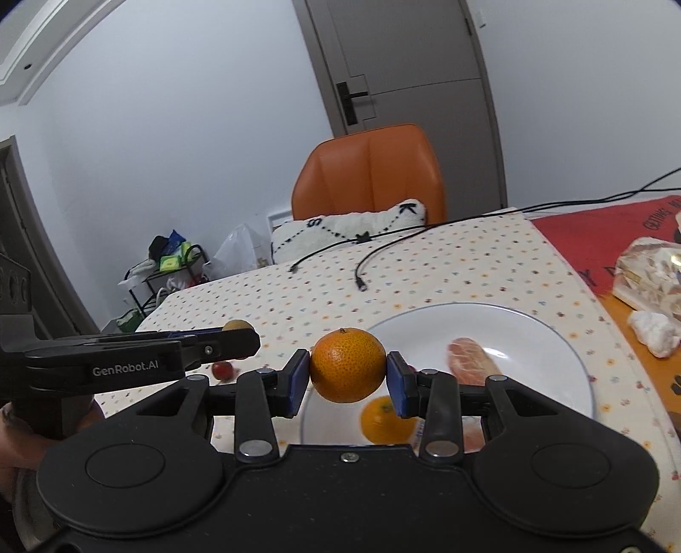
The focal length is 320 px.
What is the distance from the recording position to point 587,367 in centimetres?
20.8

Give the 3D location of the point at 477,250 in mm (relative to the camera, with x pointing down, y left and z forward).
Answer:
(-44, -180, 425)

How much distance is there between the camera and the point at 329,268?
503mm

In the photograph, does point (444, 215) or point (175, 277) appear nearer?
point (444, 215)

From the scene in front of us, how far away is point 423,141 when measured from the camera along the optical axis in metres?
0.764

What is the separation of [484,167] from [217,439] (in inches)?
69.76

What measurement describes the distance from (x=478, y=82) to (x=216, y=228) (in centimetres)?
174.5

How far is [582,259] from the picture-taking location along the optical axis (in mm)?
335

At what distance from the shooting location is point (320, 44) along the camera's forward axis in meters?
1.294

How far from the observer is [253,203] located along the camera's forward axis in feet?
5.772

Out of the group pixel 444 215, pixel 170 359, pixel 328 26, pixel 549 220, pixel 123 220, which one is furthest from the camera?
pixel 123 220

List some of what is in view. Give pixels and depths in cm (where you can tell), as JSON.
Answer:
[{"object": "small red fruit", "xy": [222, 370]}, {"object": "mandarin orange", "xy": [347, 366], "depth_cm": 12.3}, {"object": "plate", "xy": [531, 335], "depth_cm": 22.4}, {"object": "tan fruit", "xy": [237, 325]}]

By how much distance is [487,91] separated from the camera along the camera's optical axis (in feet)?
4.462

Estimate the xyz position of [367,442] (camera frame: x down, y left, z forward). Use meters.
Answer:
(0.123, -0.013, 0.220)

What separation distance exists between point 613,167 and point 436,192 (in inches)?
22.93

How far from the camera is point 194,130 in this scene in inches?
60.46

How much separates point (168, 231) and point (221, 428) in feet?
6.478

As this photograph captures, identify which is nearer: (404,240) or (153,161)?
(404,240)
